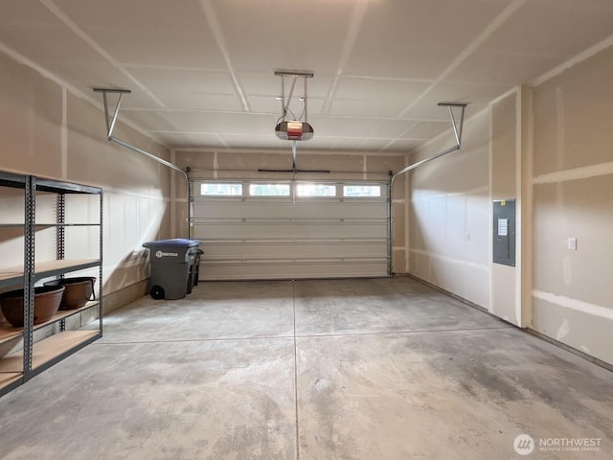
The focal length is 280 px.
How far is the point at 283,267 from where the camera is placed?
20.2ft

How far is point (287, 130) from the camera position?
10.1 ft

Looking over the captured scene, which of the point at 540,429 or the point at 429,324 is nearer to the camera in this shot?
the point at 540,429

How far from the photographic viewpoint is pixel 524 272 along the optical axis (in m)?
3.10

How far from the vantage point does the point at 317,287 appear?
5.43 metres

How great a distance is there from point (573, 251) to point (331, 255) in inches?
162

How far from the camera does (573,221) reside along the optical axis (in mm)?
2609

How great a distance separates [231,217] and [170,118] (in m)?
2.37

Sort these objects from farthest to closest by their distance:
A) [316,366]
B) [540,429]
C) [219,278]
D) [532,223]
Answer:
[219,278] → [532,223] → [316,366] → [540,429]

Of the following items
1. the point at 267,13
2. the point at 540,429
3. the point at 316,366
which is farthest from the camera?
the point at 316,366

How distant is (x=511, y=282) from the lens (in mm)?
3266

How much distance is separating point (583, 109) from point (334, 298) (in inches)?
144

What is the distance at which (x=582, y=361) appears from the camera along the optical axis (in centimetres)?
246

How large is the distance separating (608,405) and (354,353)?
175 centimetres

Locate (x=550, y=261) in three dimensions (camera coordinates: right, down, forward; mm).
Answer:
(2477, 316, 2844)

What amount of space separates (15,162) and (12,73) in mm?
778

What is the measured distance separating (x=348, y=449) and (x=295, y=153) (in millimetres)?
4940

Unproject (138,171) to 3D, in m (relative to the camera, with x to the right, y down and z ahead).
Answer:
(-2.74, -0.96, 4.57)

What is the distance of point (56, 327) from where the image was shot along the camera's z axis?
297 cm

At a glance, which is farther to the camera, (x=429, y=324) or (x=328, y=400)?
(x=429, y=324)

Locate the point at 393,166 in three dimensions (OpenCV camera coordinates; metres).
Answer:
(1.97, -1.45, 6.35)

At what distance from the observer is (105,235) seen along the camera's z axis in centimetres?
375

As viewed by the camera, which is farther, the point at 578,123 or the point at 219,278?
the point at 219,278
